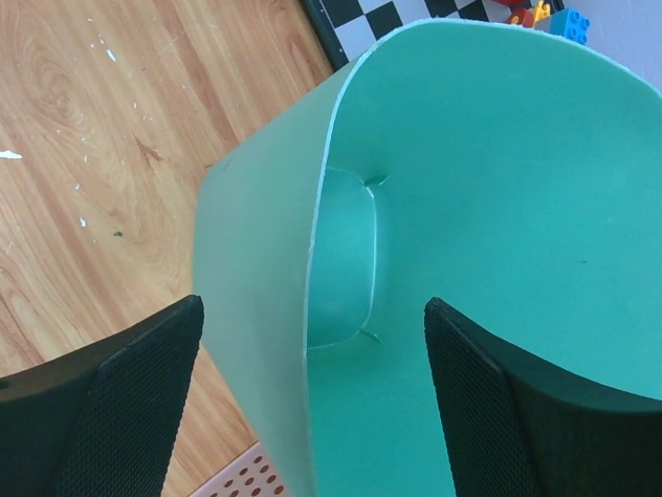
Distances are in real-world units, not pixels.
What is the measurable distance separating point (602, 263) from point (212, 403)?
310 mm

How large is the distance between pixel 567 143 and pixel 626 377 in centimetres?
12.9

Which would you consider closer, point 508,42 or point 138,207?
point 508,42

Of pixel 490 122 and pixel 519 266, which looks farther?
pixel 519 266

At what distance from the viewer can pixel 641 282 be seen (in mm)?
235

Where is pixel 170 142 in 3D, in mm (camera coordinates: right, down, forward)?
(-127, -84, 353)

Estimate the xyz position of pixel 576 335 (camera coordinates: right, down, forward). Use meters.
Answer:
(0.142, 0.050, 0.259)

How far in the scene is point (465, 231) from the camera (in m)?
0.316

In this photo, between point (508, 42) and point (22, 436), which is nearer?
point (22, 436)

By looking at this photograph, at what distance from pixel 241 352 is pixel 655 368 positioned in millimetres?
208

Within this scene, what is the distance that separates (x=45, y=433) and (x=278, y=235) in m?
0.095

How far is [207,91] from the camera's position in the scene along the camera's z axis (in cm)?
36.5

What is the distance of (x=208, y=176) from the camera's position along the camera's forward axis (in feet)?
1.095

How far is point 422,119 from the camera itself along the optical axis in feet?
0.857

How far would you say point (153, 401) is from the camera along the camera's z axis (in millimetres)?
109

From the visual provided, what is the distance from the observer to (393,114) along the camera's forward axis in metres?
0.265

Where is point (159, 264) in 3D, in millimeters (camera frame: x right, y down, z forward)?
(-135, 13, 356)

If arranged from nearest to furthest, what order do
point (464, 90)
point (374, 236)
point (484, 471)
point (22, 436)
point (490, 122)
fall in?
point (22, 436) → point (484, 471) → point (464, 90) → point (490, 122) → point (374, 236)

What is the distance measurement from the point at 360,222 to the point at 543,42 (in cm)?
24.0

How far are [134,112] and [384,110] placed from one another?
19.9cm

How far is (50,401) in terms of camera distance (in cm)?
6.9

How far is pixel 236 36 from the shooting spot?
14.64 inches

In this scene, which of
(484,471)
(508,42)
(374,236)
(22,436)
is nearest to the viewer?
(22,436)
